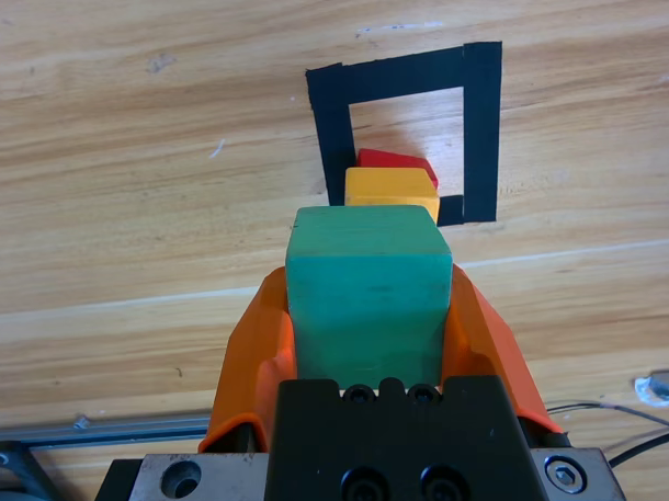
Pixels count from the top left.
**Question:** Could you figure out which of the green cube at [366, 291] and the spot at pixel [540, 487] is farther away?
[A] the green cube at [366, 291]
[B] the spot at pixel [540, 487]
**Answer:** A

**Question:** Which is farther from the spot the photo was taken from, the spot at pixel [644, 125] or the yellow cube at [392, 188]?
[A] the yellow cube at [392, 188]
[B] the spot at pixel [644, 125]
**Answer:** B

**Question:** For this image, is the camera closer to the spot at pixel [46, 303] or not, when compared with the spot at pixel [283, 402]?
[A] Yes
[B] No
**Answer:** B

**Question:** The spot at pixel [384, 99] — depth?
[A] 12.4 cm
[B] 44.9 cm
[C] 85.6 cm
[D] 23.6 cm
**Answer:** D

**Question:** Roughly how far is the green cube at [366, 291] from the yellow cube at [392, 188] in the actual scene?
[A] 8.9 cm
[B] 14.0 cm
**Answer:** A

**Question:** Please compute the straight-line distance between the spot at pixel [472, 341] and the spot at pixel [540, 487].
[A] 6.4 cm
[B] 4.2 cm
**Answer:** B

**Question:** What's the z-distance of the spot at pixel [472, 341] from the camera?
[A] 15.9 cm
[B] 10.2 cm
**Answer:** B

